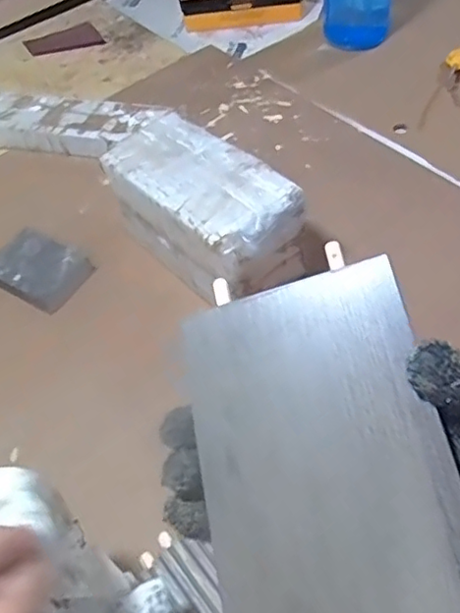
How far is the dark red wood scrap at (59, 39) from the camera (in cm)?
99.9
